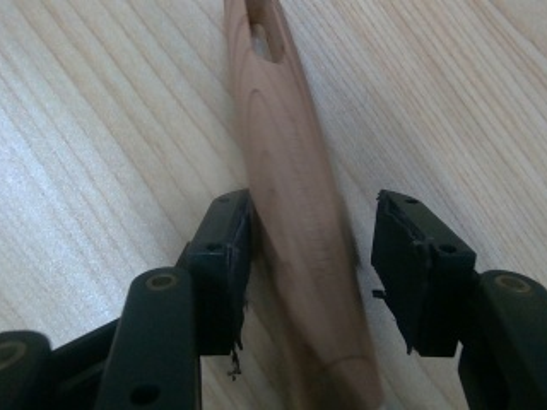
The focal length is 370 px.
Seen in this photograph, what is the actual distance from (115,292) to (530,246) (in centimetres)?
13.6

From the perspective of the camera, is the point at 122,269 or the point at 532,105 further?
the point at 532,105

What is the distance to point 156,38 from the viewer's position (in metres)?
0.112

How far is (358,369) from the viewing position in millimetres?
86

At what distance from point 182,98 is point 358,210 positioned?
0.212 ft

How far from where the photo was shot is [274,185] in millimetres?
89

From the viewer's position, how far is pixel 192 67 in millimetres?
113

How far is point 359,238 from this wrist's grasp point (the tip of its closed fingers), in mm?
19

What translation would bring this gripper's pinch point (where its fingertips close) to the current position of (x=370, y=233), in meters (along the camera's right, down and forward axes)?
(0.021, 0.003, 0.007)

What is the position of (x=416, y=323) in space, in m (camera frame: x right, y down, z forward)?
(0.029, 0.024, 0.075)

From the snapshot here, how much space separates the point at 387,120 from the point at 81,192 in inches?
3.81

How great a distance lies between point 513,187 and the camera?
0.418ft

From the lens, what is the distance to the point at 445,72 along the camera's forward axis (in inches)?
4.97

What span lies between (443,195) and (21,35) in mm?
138

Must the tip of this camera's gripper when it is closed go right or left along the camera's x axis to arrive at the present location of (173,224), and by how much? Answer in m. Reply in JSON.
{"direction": "left", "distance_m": 0.039}

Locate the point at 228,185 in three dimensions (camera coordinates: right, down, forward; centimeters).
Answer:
(-1.4, -0.6, 11.3)

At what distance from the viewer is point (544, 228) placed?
12.8 cm

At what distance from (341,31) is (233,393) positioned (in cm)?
11.9

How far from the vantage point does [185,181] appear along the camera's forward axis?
111mm

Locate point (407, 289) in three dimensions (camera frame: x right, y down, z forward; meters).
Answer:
(0.028, 0.018, 0.077)

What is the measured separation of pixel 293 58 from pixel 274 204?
5.2 cm

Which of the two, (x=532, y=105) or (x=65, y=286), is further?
(x=532, y=105)

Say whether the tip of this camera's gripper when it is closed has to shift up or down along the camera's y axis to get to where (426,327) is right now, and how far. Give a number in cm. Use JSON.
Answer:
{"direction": "down", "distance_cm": 1.8}

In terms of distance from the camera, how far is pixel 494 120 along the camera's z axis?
128 millimetres
